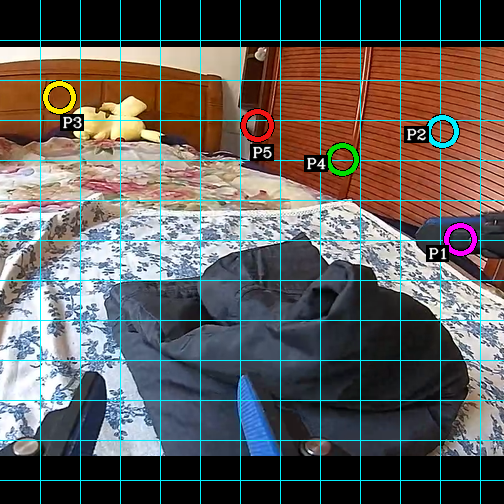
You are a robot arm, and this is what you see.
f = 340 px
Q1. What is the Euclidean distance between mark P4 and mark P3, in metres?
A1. 1.46 metres

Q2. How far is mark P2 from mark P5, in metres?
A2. 1.10 metres

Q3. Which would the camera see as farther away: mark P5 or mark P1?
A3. Mark P5

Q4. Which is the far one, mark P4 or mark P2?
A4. Mark P4

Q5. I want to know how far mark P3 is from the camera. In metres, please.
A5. 1.51 metres

